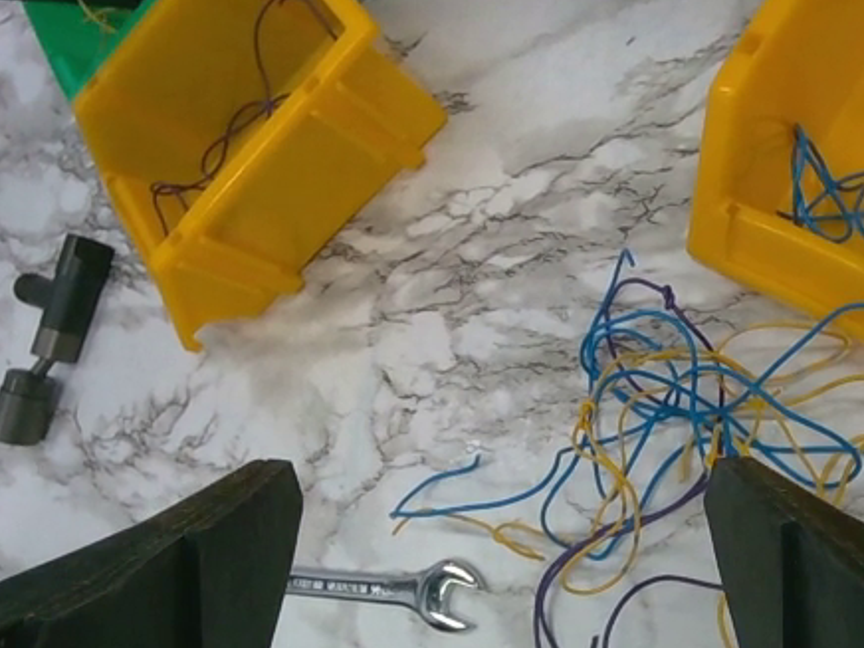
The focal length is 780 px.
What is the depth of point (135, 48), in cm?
36.6
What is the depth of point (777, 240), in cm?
25.1
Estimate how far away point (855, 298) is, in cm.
24.1
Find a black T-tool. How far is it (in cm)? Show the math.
Position in the image: (66, 296)
Endpoints: (4, 443), (77, 236)
Span in pixels = √((77 - 4)² + (443 - 236)²) = 219 px
Actual span ≈ 12.7 cm
Distance = focal length · actual span / span in pixels = 780 · 12.7 / 219 = 45.2 cm
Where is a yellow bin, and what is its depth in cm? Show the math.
Position in the image: (224, 246)
Endpoints: (132, 30), (337, 228)
Span in pixels = √((337 - 132)² + (228 - 30)²) = 285 px
Actual span ≈ 13.1 cm
Distance = focal length · actual span / span in pixels = 780 · 13.1 / 285 = 35.9 cm
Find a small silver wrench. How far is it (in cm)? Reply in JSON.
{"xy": [423, 593], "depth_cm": 32.7}
